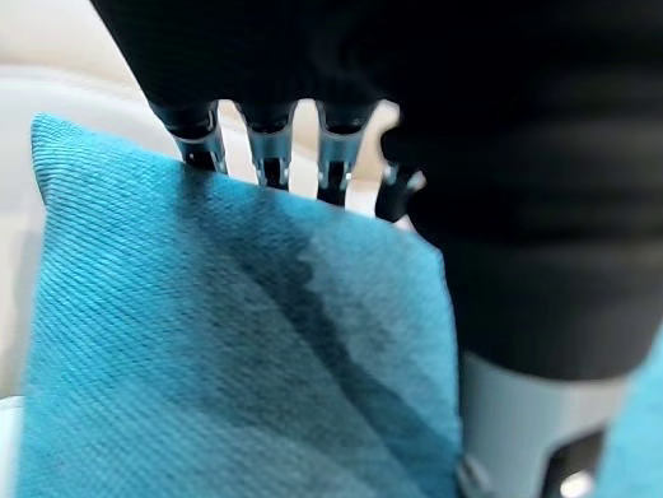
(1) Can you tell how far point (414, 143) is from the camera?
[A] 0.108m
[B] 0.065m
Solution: [B] 0.065m
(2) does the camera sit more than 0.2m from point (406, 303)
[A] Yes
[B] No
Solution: [B] No
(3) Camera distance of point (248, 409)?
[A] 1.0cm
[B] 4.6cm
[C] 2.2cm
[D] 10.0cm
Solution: [D] 10.0cm
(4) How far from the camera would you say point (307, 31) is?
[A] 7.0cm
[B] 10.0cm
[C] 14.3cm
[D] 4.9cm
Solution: [A] 7.0cm
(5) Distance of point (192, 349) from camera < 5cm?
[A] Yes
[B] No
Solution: [B] No
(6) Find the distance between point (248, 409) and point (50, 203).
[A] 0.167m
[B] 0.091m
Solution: [B] 0.091m
